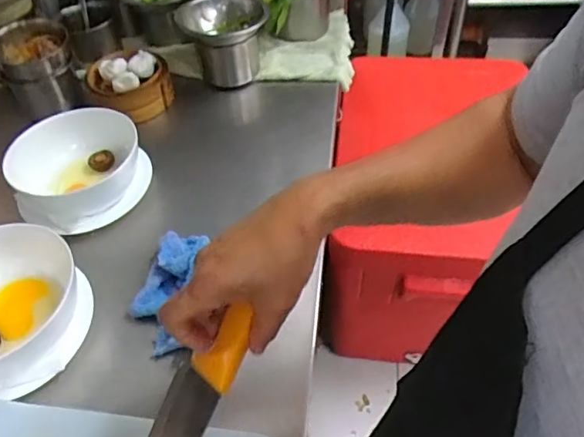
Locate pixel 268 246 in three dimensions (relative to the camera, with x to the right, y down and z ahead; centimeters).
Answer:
(-1.8, 2.0, 38.7)

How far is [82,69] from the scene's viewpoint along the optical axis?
3.271 feet

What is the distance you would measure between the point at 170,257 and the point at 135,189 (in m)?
0.170

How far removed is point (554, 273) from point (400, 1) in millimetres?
2045

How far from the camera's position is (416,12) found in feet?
7.017

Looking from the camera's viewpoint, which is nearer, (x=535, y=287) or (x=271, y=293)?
(x=535, y=287)

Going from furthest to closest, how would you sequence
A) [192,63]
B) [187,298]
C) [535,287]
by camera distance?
[192,63]
[187,298]
[535,287]

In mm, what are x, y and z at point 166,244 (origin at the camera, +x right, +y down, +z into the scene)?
(-162, 33, 669)

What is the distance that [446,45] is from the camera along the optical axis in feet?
6.779

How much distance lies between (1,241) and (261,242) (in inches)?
16.93

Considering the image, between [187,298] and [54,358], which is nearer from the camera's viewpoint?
[187,298]

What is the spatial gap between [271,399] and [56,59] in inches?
25.87

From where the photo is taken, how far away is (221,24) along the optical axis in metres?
0.942

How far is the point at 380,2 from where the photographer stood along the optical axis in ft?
6.623

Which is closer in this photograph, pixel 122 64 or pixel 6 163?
pixel 6 163

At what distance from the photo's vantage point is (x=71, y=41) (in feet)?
3.042

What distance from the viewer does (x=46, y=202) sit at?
0.696m

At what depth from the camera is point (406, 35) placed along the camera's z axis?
7.009 ft

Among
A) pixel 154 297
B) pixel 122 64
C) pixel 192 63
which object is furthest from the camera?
pixel 192 63

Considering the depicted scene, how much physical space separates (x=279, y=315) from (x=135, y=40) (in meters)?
0.864

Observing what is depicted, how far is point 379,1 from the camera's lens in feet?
6.633

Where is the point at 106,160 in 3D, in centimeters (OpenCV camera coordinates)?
(-28.8, -9.0, 79.6)

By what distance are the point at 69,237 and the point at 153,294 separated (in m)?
0.161
